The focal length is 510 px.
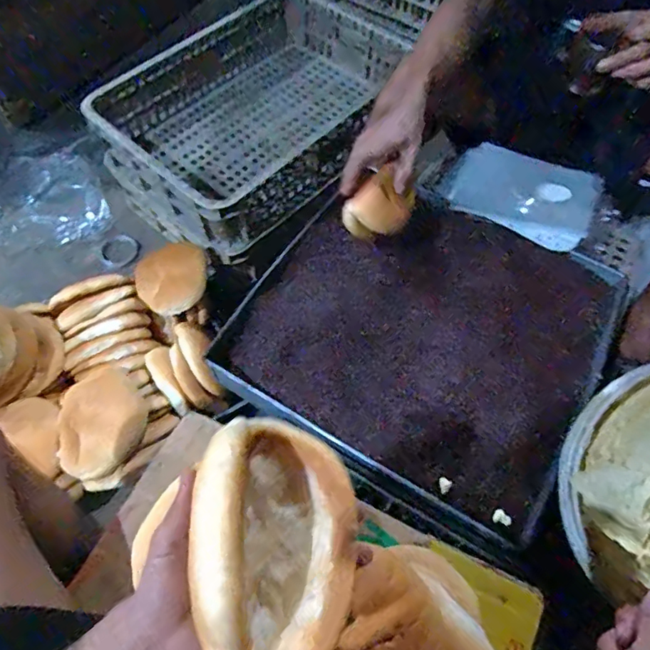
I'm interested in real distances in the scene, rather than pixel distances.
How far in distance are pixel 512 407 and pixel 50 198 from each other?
1286 mm

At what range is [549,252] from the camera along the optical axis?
0.81m

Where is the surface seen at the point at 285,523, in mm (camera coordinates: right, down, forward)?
(-26, 128, 329)

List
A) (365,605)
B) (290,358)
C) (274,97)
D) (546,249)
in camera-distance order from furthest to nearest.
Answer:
1. (274,97)
2. (546,249)
3. (290,358)
4. (365,605)

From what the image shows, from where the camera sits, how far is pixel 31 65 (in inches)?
43.09

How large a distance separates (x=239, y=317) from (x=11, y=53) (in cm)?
80.1

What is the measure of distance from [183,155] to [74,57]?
0.34m

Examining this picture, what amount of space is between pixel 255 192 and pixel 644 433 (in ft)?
2.46

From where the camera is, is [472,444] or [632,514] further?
[472,444]

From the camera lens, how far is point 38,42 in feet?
3.50

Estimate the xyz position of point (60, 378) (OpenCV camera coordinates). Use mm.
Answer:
(-489, 99, 938)

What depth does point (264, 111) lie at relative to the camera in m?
1.31

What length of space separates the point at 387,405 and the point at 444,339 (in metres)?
0.12

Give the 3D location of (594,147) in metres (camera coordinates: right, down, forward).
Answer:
(0.487, -0.320, 0.917)

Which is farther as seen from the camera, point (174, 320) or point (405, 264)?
point (174, 320)

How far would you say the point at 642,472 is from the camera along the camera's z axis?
0.53 metres

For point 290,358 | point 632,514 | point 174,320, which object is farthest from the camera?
point 174,320

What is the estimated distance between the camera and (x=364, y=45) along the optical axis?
1.29 meters

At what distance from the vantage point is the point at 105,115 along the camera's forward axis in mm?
1159

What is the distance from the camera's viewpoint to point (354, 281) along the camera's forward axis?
750 millimetres

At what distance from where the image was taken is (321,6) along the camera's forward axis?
1.36m

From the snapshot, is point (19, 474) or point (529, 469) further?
point (19, 474)

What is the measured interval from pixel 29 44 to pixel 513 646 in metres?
1.33
